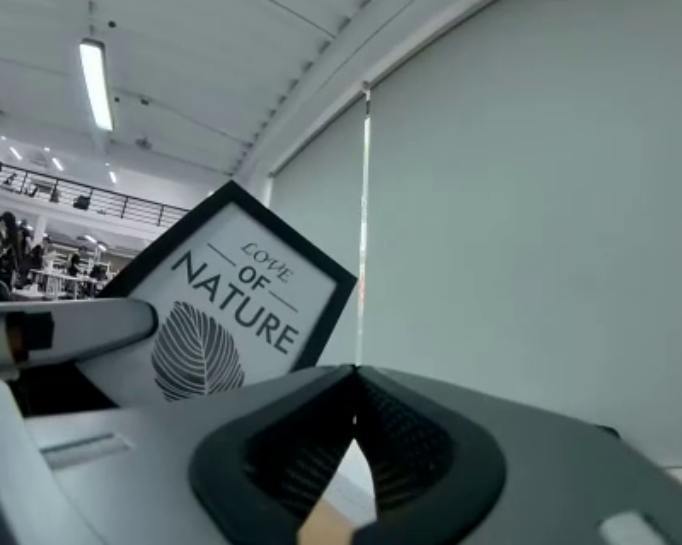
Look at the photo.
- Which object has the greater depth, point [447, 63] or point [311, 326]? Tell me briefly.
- Point [447, 63], I'd say.
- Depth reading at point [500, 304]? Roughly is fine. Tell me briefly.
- Somewhere near 0.78 metres.
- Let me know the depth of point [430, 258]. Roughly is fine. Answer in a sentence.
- I'd estimate 1.03 metres.
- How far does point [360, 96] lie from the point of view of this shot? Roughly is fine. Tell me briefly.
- Depth: 1.61 metres.
